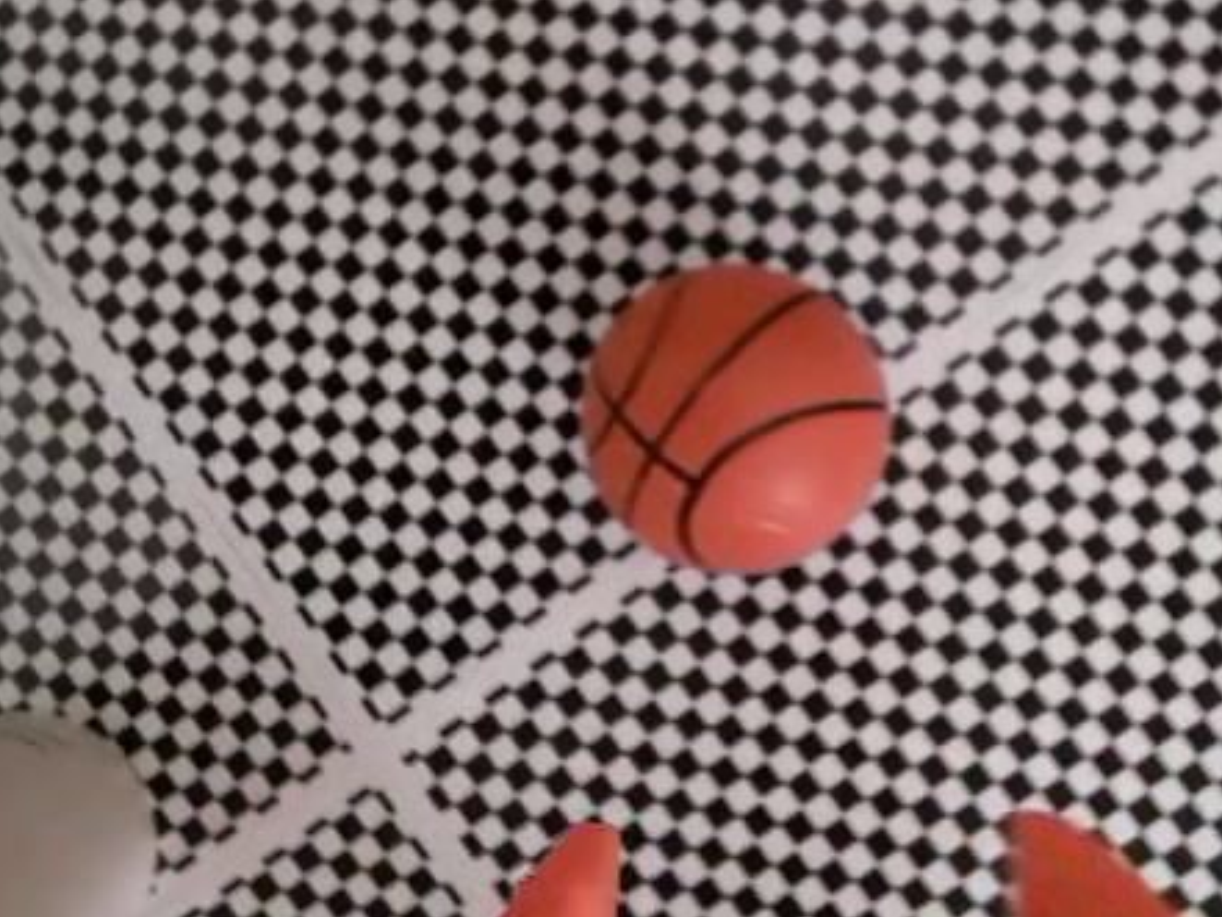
<question>Can you estimate how wide the basketball actually is? No need to be exact.</question>
<answer>6 cm</answer>
<question>Give the depth of the basketball relative to the camera. No need to be exact.</question>
<answer>17 cm</answer>
